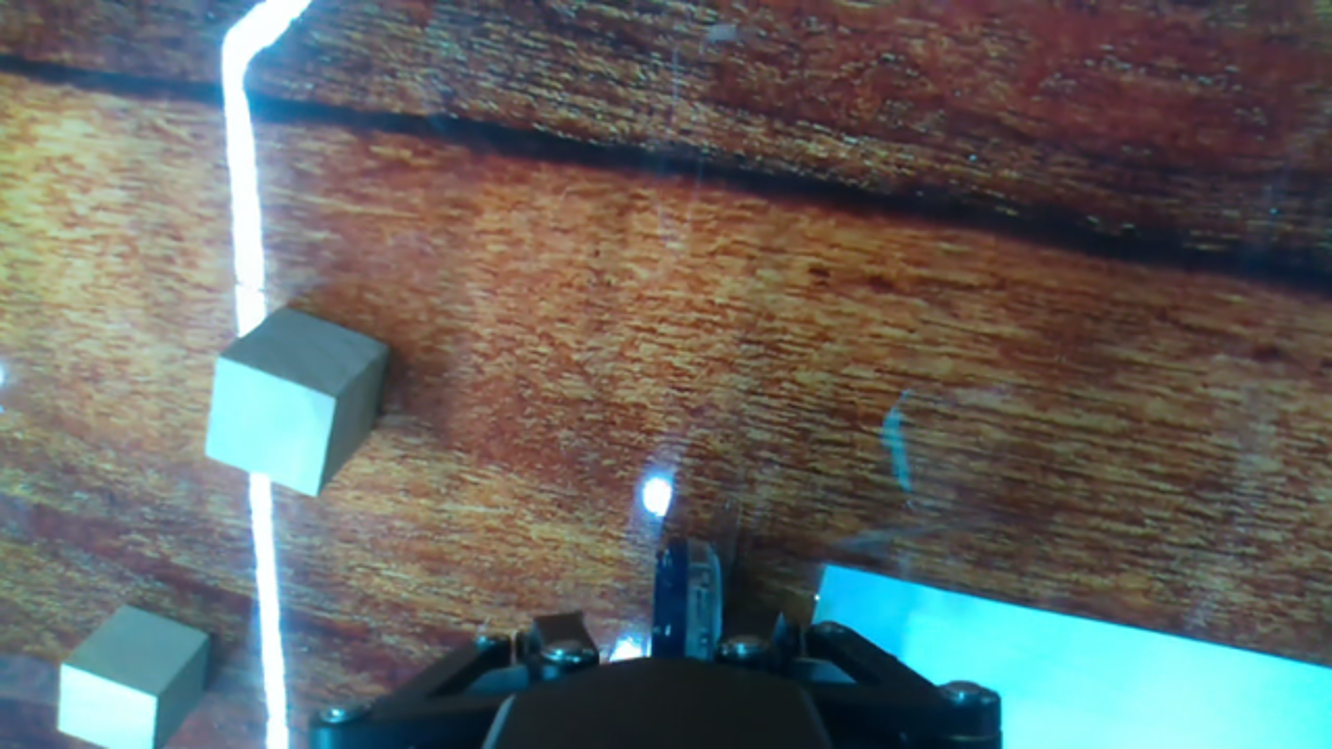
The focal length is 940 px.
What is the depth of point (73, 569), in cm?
29.9
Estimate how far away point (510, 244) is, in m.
0.23
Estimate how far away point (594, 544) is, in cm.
26.7
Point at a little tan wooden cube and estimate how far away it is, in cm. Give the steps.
Position in the image: (298, 381)
Opposite edges: (217, 370), (371, 428)
Size in the image = sqrt((371 - 217)^2 + (428 - 370)^2) = 165 px
Physical size ≈ 4.2 cm
Depth = focal length * physical size / size in the image = 940 * 4.2 / 165 = 23.9 cm
